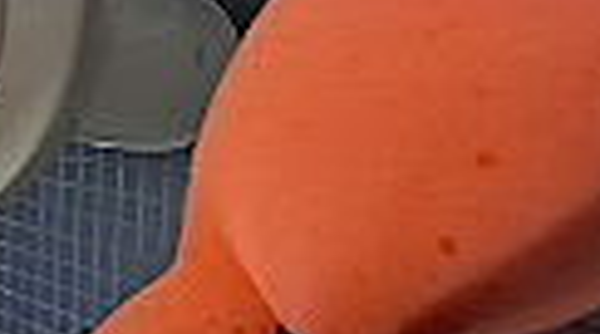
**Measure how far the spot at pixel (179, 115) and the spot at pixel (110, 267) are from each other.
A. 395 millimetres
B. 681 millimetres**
A. 395 millimetres

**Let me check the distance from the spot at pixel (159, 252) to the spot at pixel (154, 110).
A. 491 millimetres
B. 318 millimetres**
B. 318 millimetres

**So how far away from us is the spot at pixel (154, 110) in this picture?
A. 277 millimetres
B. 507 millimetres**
B. 507 millimetres

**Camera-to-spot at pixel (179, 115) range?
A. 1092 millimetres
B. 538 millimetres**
B. 538 millimetres

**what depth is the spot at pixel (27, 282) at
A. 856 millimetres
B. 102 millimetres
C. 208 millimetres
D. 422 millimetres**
A. 856 millimetres

